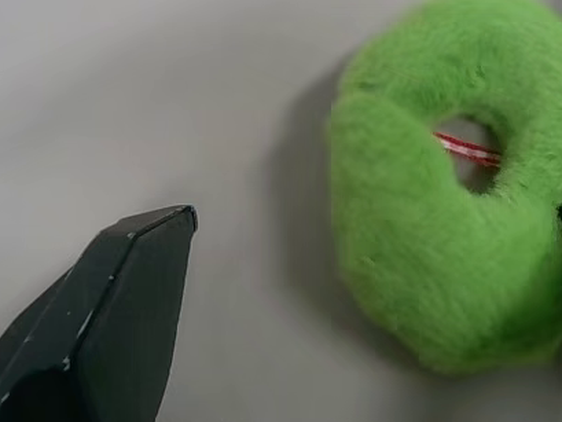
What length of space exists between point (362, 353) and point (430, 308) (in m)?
0.023

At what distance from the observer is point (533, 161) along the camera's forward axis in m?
0.099

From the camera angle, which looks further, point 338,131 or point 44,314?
point 338,131

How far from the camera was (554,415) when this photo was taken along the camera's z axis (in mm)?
101

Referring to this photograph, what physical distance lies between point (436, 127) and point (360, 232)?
0.036 m

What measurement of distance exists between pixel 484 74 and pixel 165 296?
0.239 feet

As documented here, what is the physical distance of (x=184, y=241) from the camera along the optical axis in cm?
9.8

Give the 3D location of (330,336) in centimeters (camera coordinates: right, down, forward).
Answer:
(1.0, 2.5, 11.0)

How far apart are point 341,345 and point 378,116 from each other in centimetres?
4.6

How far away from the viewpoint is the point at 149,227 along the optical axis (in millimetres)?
83

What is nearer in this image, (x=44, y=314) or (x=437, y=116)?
(x=44, y=314)

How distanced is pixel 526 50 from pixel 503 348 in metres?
0.057

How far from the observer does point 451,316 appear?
0.296ft

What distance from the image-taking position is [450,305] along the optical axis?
0.090 meters

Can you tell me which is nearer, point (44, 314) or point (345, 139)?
point (44, 314)

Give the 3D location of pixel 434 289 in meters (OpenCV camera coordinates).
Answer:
(0.026, 0.013, 0.091)

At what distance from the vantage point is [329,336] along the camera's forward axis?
11.0cm

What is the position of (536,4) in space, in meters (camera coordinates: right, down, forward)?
(0.054, -0.043, 0.107)

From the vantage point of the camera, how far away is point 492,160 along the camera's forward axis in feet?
0.373

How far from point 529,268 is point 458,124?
0.039 meters

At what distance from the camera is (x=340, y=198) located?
0.100m
